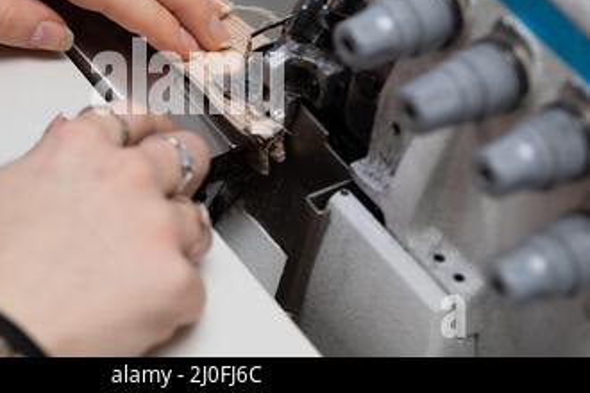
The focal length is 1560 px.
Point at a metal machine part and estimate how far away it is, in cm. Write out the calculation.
Pixel: (465, 88)
Endpoints: (403, 111), (522, 66)
Size in the image = √((522 - 403)² + (111 - 66)²) = 127 px
Actual size ≈ 4.0 cm
Depth = focal length × actual size / size in the image = 1560 × 4.0 / 127 = 49.1 cm
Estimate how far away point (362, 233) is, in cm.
57.1
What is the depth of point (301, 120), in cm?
59.5
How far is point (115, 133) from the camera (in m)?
0.543
